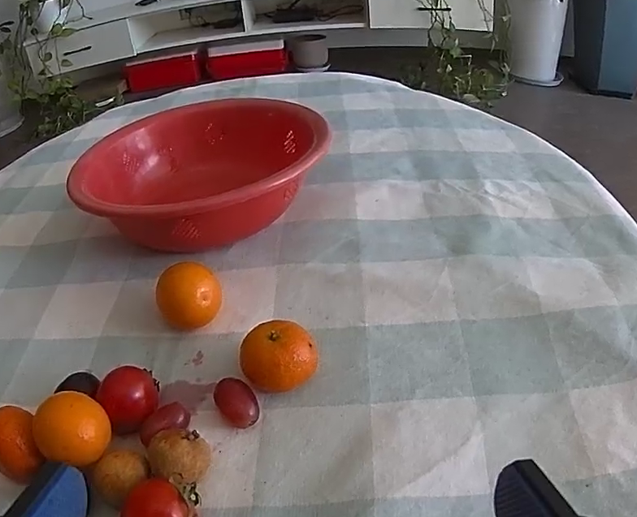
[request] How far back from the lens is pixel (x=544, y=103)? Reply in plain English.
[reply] From where the picture was taken, pixel (x=544, y=103) is about 182.2 centimetres away.
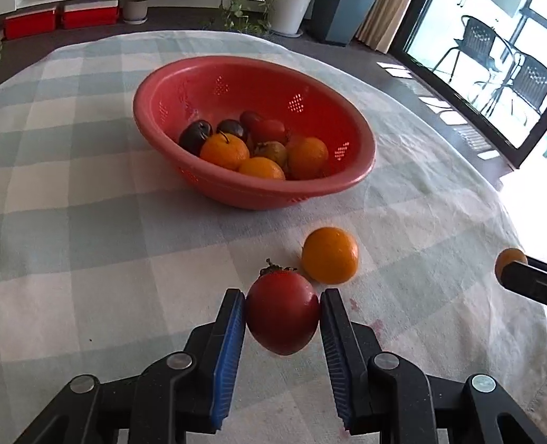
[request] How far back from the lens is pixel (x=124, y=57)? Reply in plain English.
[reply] From where the picture was taken, pixel (x=124, y=57) is about 36.2 centimetres away.
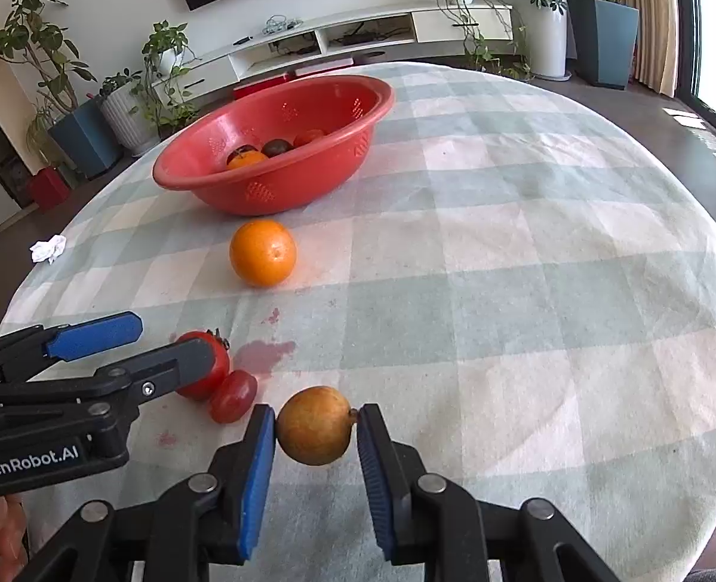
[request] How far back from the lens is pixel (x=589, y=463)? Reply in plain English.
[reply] From where the picture was taken, pixel (x=589, y=463) is about 11.2 centimetres away.
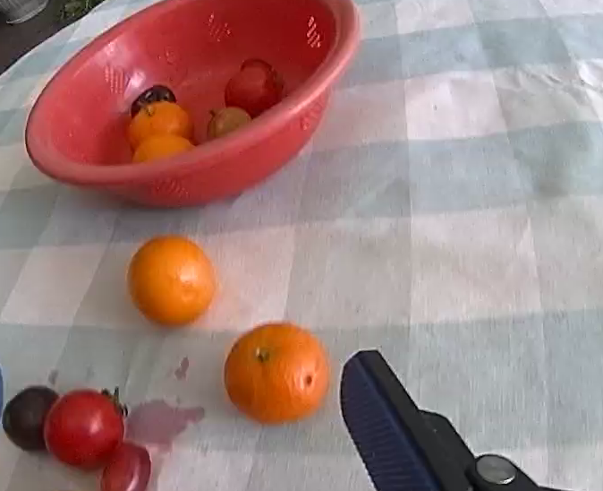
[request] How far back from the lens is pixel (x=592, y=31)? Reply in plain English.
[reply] From where the picture was taken, pixel (x=592, y=31) is about 29.9 centimetres away.
